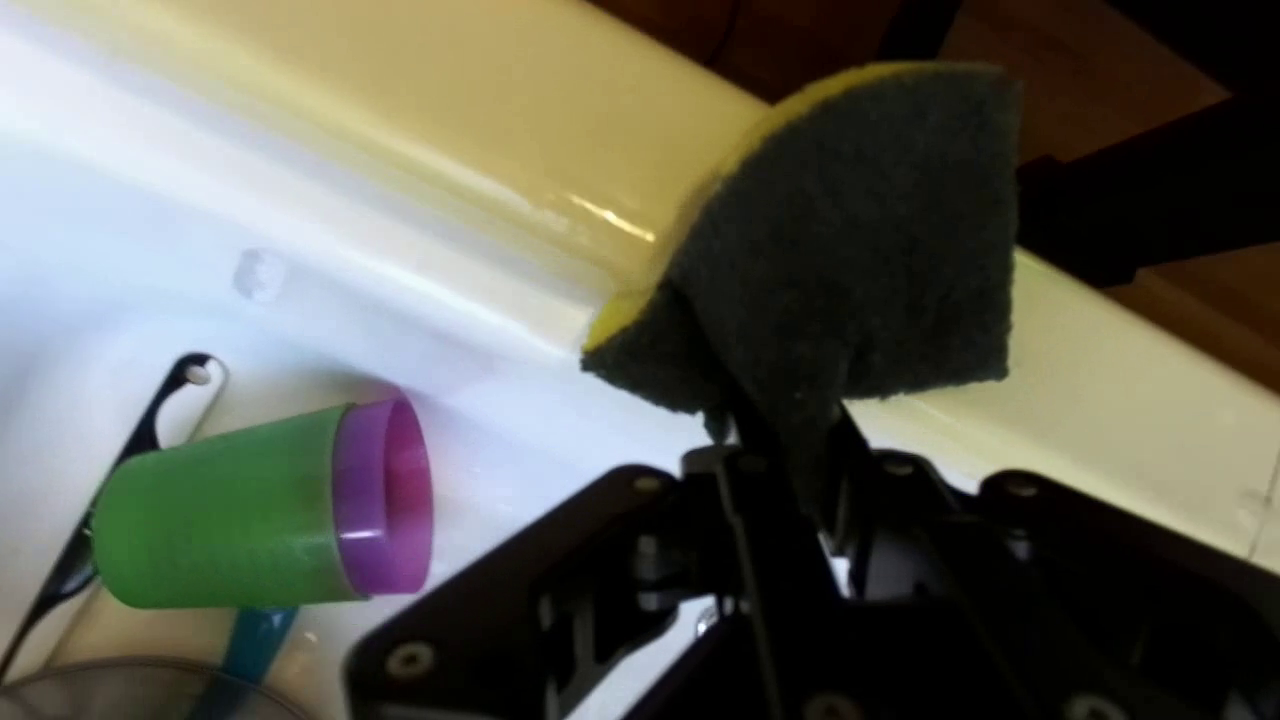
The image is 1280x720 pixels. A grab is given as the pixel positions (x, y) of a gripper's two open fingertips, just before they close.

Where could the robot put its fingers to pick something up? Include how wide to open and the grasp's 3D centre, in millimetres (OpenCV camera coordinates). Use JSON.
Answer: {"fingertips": [[254, 408], [322, 622]], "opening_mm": 84, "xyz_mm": [-131, 57, 271]}

